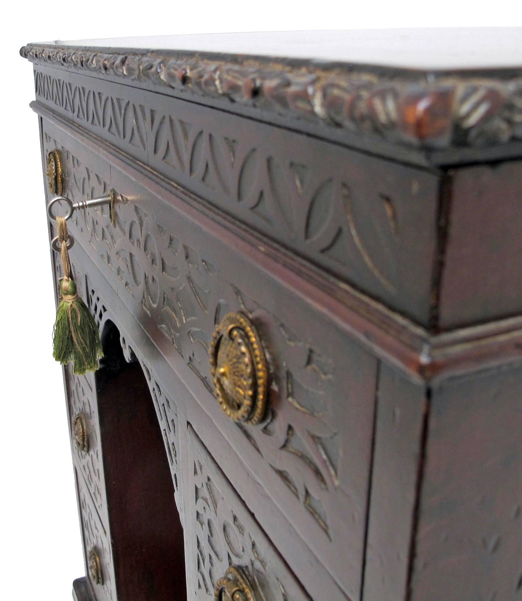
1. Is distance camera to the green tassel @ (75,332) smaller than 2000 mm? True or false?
True.
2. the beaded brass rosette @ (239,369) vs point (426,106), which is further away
The beaded brass rosette @ (239,369) is the more distant one.
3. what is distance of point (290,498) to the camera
Estimated at 451 mm.
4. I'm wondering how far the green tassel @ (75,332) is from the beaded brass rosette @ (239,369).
It comes to 266 mm.
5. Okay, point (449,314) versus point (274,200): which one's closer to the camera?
Point (449,314) is closest.
